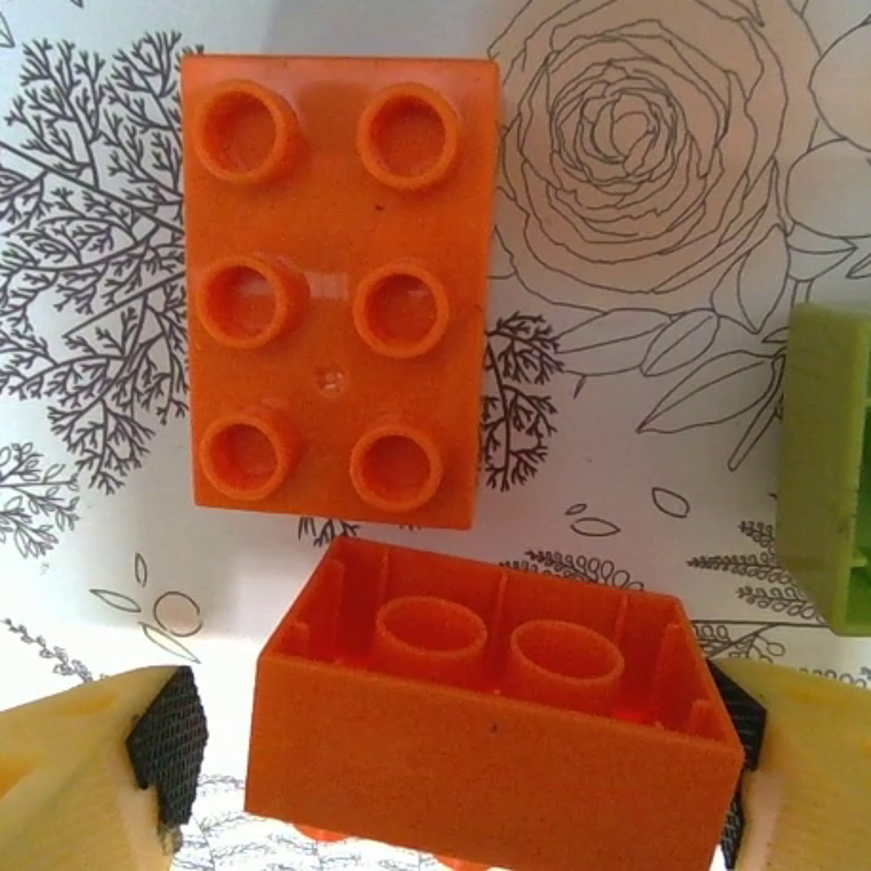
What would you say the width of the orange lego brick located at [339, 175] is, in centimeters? I'd say 3.0 centimeters.
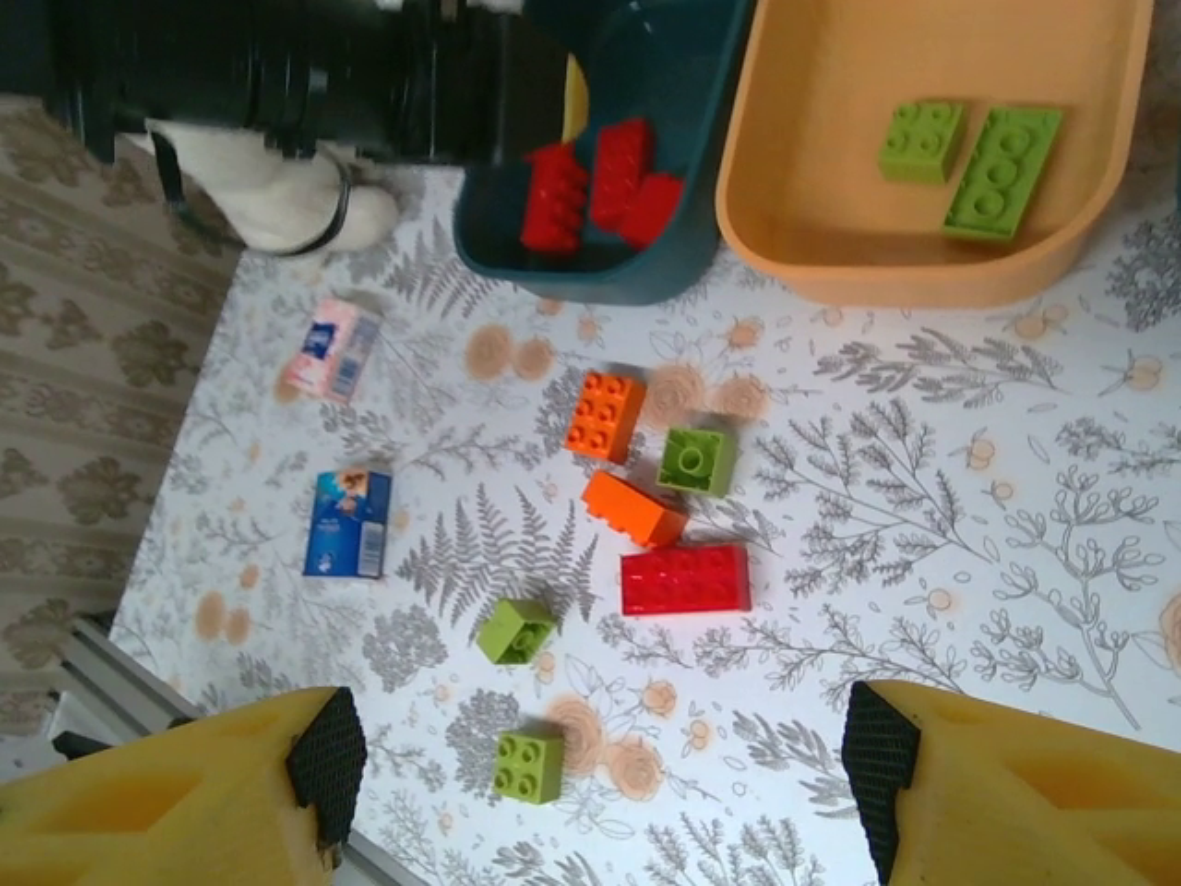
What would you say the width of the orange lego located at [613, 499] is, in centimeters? I'd say 2.3 centimeters.
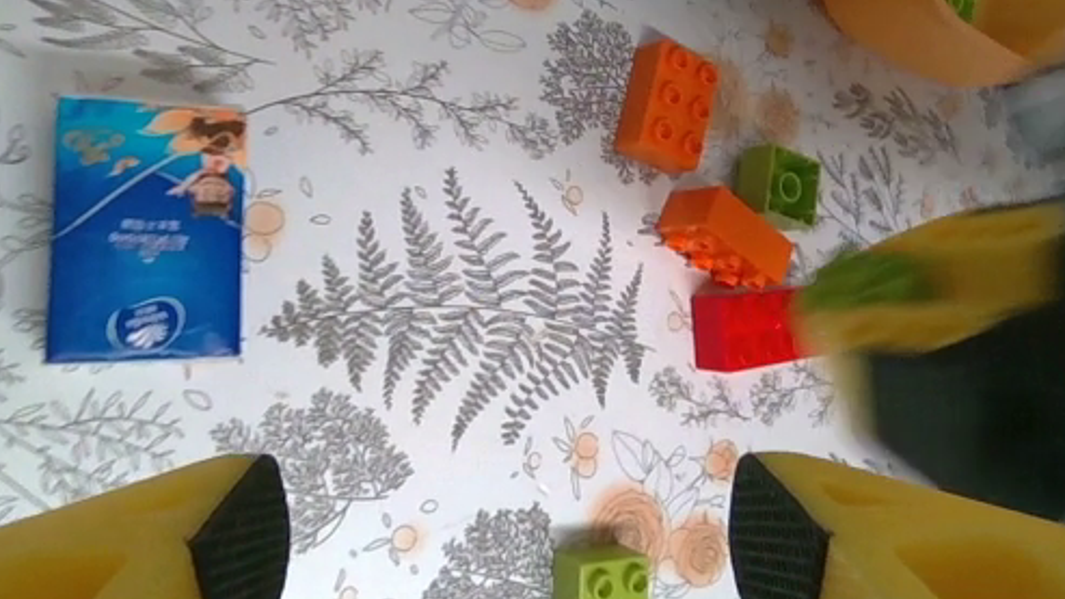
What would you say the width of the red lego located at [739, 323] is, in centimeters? I'd say 4.3 centimeters.
